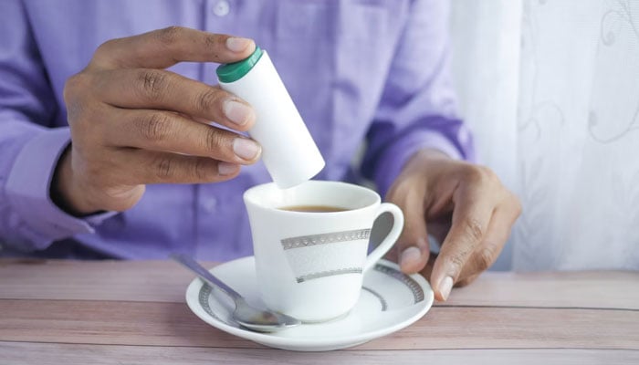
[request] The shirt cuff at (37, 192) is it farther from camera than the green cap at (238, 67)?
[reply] Yep
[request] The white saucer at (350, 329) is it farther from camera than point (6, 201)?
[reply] Nope
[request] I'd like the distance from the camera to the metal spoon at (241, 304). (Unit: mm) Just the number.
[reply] 554
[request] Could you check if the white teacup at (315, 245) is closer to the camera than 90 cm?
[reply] Yep
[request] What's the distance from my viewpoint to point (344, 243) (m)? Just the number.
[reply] 0.534
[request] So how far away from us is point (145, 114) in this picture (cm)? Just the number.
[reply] 53.6
